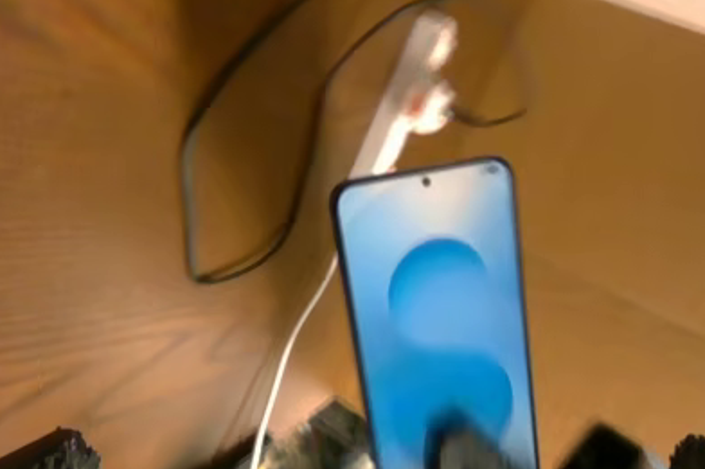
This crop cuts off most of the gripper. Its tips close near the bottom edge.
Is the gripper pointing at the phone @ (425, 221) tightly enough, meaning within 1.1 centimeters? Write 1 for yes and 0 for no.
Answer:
0
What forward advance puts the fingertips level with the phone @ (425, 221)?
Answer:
Around 5.6 inches to go.
